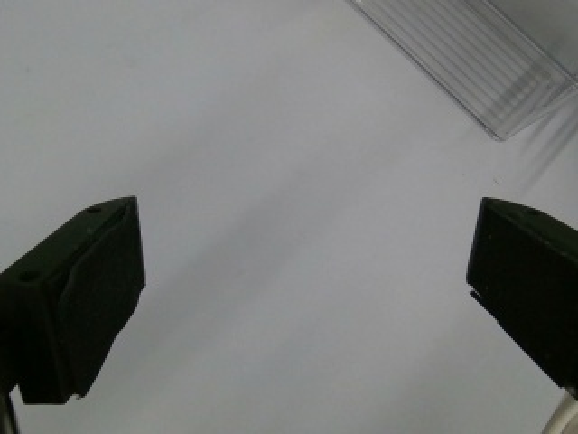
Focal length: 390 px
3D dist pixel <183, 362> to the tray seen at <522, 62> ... 35.6 cm
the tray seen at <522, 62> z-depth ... 33.6 cm
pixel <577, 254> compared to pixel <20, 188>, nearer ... pixel <577, 254>
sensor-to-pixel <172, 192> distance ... 24.3 cm
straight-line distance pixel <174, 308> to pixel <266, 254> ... 6.3 cm
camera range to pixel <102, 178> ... 23.7 cm
